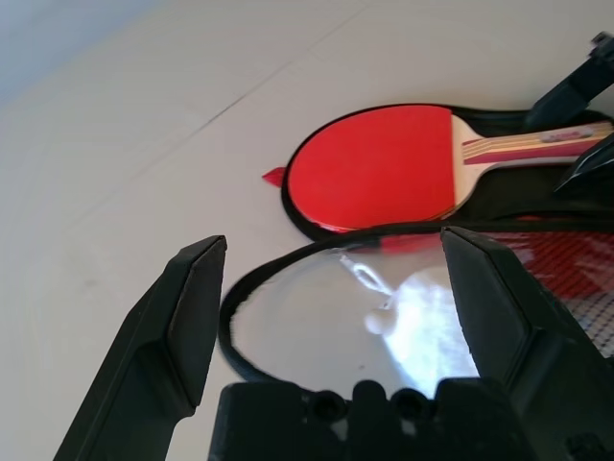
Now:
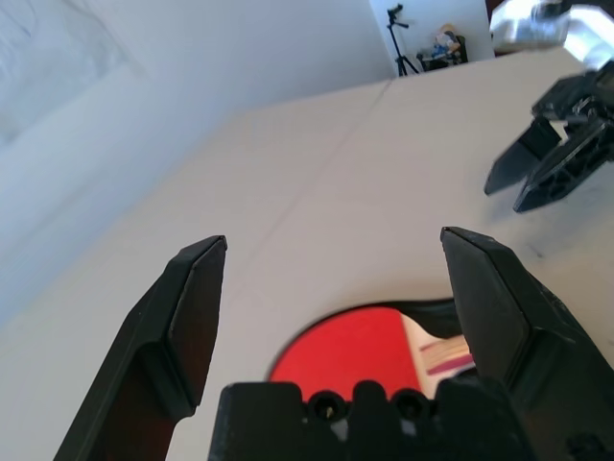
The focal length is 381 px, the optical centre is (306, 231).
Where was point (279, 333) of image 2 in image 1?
[321, 125]
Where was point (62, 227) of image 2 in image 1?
out of view
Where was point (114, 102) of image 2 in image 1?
out of view
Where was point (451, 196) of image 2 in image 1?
[544, 32]
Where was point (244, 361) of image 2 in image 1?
[281, 141]
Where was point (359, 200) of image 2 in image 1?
[436, 23]
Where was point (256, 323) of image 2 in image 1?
[300, 113]
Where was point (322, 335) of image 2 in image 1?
[366, 129]
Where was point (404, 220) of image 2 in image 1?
[481, 48]
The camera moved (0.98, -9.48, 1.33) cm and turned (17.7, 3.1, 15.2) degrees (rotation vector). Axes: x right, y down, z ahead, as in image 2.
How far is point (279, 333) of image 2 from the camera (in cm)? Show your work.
Match in image 1: (321, 125)
Lens distortion: small
With the camera's turn undone = (321, 125) rotated by (-17.7, -3.1, -15.2) degrees = (288, 246)
Shift in y = 246 - 333 = -87 px
Pixels from centre = 246 - 231 = 15 px
Depth = (focal length * move down - pixels from centre * move ahead) / shift = (381 * (-9.48) - 15 * 1.33) / (-87) = (-3611.88 - 19.95) / (-87) = -3631.83 / (-87) = 41.7 cm
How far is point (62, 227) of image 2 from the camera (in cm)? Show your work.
Match in image 1: out of view, so can't triangulate
Depth by eye: about 87.1 cm
